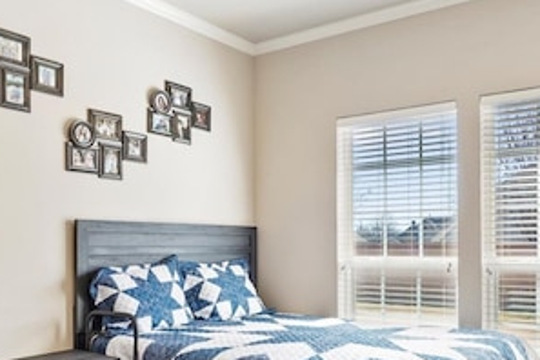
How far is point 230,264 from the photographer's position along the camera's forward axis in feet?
13.3

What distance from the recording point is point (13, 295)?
2949 mm

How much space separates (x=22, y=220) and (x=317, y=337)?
1692 mm

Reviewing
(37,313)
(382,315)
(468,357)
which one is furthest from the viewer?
(382,315)

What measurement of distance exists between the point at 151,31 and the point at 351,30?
4.62ft

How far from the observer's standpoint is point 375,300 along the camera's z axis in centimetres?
391

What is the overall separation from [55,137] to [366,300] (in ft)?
7.60

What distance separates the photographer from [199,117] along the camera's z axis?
4193 millimetres

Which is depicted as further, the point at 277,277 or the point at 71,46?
the point at 277,277

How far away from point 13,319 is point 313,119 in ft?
8.17

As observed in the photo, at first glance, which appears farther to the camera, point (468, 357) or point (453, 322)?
point (453, 322)

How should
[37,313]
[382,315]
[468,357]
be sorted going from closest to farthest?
1. [468,357]
2. [37,313]
3. [382,315]

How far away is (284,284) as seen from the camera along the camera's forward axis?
170 inches

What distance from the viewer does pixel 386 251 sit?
3.90 meters

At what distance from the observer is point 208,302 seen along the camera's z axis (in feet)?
11.8

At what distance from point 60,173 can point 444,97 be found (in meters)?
2.42

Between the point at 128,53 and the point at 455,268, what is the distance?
252 centimetres

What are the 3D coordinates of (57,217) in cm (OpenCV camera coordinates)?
(-120, 22, 321)

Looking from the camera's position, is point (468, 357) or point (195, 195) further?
point (195, 195)

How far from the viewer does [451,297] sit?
355 centimetres

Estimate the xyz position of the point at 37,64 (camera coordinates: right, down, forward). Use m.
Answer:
(-1.26, -0.61, 3.19)

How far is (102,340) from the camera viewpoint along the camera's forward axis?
10.0ft

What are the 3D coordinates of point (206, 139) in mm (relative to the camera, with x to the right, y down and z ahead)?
(-467, -287, 4244)
